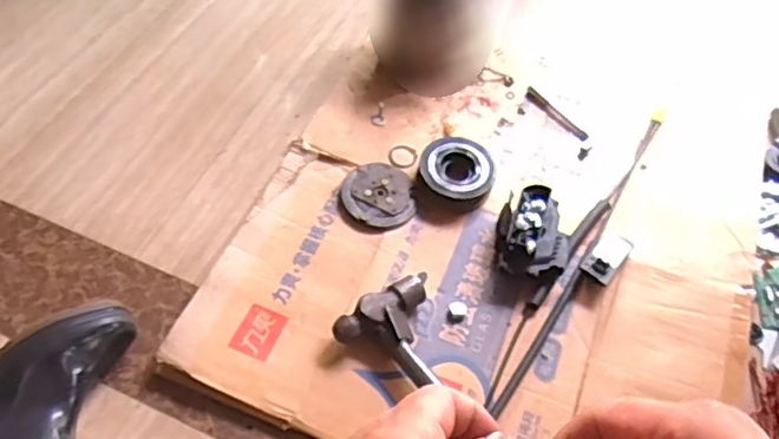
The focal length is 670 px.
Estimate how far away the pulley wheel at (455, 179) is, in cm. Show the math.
Opposite edges: (417, 175), (495, 175)
Physical size ~ 10.7 cm
Size in pixels = 495 - 417 = 78 px
Depth = focal length * physical size / size in pixels = 670 * 10.7 / 78 = 91.9 cm
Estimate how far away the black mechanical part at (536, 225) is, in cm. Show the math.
Opposite edges: (533, 184), (533, 277)
Physical size ~ 11.9 cm
Size in pixels = 277 - 184 = 93 px
Depth = focal length * physical size / size in pixels = 670 * 11.9 / 93 = 85.7 cm
